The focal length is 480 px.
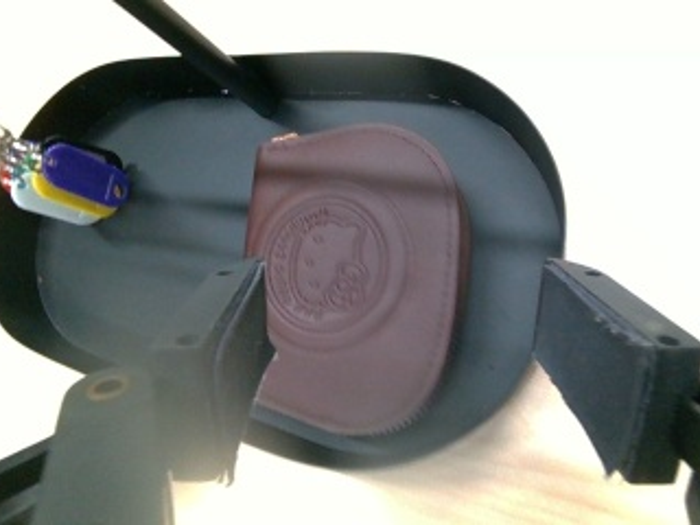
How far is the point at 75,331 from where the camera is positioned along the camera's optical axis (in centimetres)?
25.9

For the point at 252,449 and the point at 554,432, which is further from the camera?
the point at 252,449

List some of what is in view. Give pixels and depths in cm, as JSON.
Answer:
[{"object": "stand post", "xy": [189, 42], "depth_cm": 18.7}, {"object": "maroon pouch", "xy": [362, 267], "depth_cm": 16.6}, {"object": "black tray", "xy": [526, 165], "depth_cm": 17.7}]

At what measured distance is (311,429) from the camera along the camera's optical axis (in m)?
0.189

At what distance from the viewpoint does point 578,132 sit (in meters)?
0.174

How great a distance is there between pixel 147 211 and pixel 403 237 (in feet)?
0.522

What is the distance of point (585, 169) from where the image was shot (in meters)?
0.170

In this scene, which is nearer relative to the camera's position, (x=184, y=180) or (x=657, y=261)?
(x=657, y=261)

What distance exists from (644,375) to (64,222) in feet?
0.997

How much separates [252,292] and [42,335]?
217 millimetres

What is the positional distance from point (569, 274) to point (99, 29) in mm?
345

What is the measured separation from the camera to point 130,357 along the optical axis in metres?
0.238

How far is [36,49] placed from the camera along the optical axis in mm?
343

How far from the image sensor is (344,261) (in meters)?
0.170

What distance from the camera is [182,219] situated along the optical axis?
24.4cm

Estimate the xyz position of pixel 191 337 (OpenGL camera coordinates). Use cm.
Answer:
(-2.4, -1.1, -7.1)

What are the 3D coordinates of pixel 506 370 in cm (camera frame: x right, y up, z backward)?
(5.5, -3.8, -16.5)

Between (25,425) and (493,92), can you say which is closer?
(493,92)
